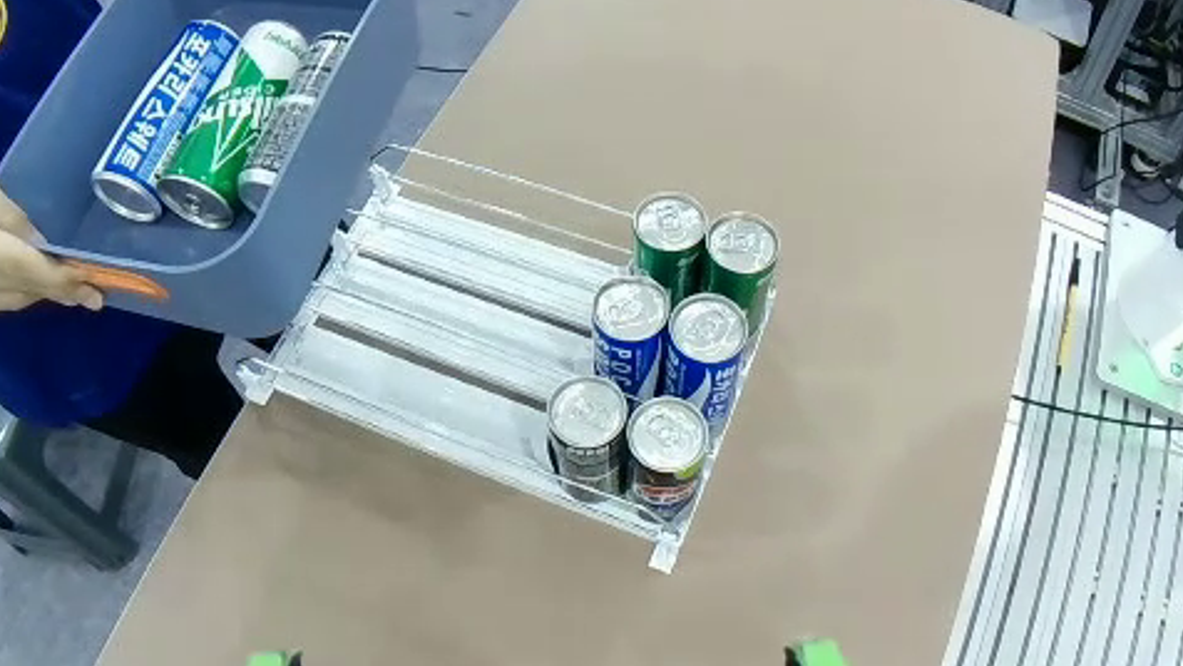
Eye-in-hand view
less depth (the blue beverage can at pixel [630, 304] vs the blue-grey bin at pixel [237, 279]) - the blue-grey bin
the blue beverage can at pixel [630, 304] breadth - 1.7 inches
range to the green can at pixel [200, 190] - 20.6 inches
